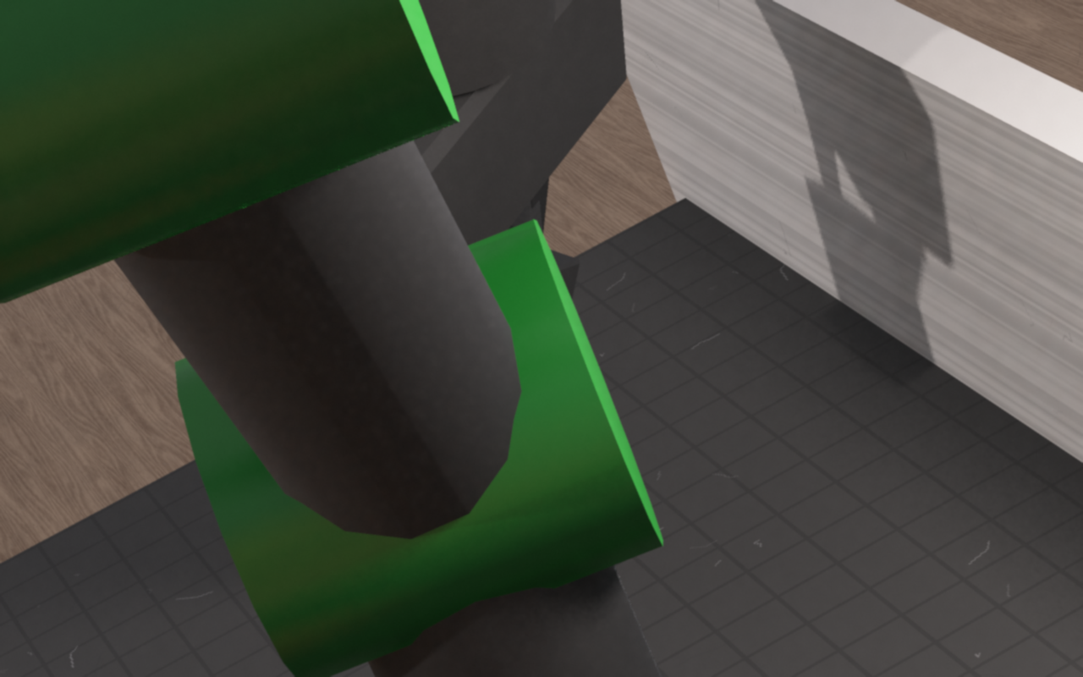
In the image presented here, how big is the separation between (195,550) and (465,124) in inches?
11.32

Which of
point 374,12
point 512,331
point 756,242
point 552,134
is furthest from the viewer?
point 756,242

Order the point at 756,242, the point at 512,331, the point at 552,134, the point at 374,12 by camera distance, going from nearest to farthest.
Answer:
the point at 374,12 < the point at 512,331 < the point at 552,134 < the point at 756,242

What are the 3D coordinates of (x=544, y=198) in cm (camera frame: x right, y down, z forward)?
(0.1, -3.9, 103.8)

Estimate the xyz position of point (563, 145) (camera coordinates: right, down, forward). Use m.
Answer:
(0.006, -0.051, 0.984)

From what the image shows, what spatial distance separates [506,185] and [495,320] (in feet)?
0.94

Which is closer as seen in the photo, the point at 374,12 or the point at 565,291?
the point at 374,12

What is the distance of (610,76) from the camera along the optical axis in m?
1.00

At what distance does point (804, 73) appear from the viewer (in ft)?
3.55

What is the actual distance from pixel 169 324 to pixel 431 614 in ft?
0.38

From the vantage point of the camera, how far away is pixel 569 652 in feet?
2.36

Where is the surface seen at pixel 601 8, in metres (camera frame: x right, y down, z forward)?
(0.016, -0.086, 0.979)

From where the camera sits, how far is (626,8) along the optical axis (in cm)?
122.1

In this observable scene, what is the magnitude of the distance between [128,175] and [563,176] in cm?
303.8

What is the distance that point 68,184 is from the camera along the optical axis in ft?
1.75

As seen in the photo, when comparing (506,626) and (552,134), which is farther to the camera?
(552,134)

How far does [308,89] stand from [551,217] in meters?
2.97

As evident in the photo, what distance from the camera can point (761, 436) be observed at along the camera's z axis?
110.6 centimetres

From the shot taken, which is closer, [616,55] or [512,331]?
[512,331]

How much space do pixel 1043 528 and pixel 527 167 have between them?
17.2 centimetres

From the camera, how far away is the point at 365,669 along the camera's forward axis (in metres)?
1.07

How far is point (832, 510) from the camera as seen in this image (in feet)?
3.46

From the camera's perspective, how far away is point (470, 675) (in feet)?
2.35
